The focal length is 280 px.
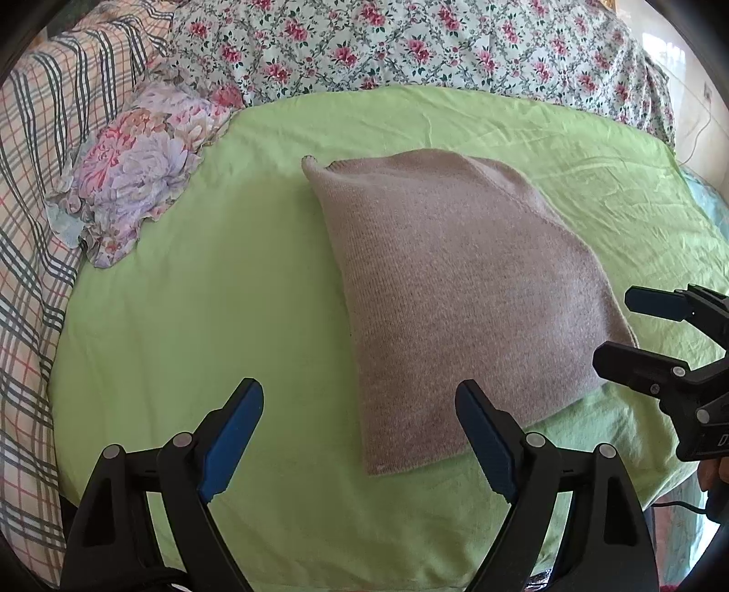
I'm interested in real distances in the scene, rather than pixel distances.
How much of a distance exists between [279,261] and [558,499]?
12.84 inches

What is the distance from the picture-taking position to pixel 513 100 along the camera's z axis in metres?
0.408

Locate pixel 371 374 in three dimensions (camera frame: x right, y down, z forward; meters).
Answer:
(0.006, 0.039, 0.153)

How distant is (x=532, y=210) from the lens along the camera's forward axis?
21.3 centimetres

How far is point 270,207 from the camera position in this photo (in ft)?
1.085

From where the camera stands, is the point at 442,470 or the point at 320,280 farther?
the point at 320,280

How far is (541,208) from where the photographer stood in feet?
0.730

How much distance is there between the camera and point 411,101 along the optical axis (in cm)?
42.5

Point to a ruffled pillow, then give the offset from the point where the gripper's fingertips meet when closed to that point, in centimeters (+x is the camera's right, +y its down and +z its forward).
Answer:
(137, 169), offset (-38.8, -27.1, 20.1)

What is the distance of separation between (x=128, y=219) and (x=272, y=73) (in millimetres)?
407

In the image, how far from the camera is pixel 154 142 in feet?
1.171

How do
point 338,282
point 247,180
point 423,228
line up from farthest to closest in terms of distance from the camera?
point 247,180
point 338,282
point 423,228

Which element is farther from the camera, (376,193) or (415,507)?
(376,193)

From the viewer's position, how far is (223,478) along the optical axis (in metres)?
0.065

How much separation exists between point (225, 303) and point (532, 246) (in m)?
0.277

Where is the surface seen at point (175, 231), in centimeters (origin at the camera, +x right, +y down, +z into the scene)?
(-27.2, -10.8, 34.0)

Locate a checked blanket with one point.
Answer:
(32,228)

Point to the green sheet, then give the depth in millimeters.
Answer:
[219,328], 234 millimeters

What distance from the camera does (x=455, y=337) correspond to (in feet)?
0.506

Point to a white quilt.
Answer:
(410, 46)

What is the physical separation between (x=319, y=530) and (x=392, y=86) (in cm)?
67.6

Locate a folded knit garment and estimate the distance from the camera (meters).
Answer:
(460, 301), 0.163 meters
